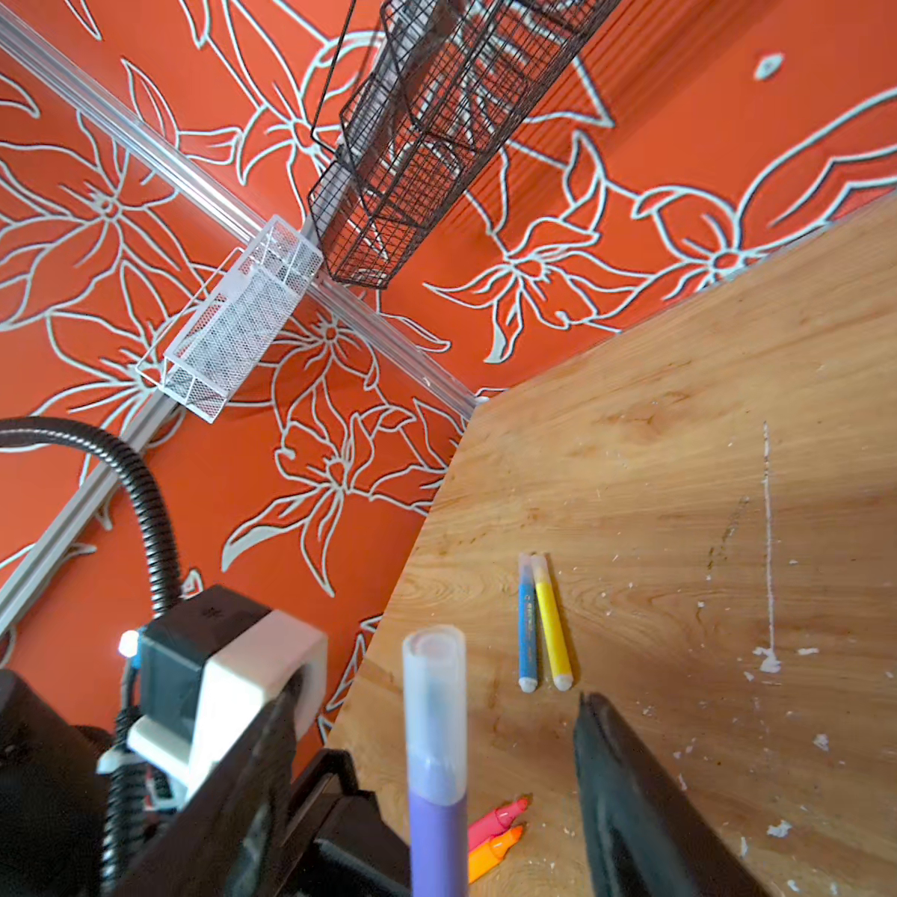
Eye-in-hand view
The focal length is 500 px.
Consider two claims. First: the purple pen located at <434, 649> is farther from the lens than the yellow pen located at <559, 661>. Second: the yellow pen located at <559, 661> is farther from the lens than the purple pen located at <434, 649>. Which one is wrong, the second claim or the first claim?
the first claim
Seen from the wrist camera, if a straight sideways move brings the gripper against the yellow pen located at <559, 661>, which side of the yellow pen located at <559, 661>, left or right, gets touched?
left
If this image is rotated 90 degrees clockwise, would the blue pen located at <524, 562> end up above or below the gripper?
below
